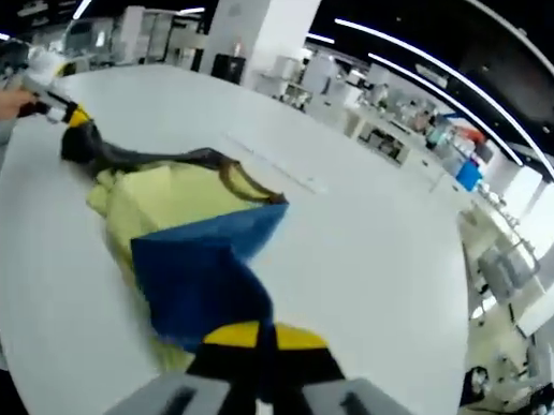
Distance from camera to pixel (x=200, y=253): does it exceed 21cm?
nope
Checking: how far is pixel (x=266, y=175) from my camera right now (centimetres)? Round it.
46cm
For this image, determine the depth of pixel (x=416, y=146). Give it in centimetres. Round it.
199cm
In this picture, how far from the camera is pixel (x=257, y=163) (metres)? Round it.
0.49m
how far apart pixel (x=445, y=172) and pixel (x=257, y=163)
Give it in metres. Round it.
2.05m
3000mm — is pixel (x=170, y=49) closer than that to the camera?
nope
